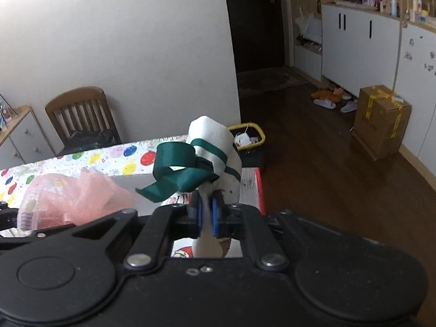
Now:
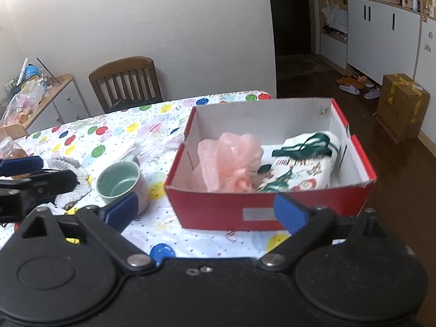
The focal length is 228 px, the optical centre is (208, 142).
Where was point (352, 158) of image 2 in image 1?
hidden
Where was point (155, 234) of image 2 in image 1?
hidden
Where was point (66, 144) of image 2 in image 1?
[8, 193]
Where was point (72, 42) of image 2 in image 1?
[27, 72]
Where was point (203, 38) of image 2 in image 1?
[156, 62]
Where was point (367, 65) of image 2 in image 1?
[343, 77]
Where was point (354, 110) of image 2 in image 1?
[329, 126]
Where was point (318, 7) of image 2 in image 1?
[291, 17]
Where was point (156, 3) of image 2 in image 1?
[106, 28]
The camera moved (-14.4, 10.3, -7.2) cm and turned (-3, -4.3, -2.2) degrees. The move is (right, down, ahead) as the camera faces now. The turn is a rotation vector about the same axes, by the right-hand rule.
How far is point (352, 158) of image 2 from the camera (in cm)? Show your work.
Same point in image 1: hidden, so can't triangulate
Depth ≈ 29.3 cm
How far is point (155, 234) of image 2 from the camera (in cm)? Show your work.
Same point in image 1: hidden, so can't triangulate
Depth ≈ 34.4 cm
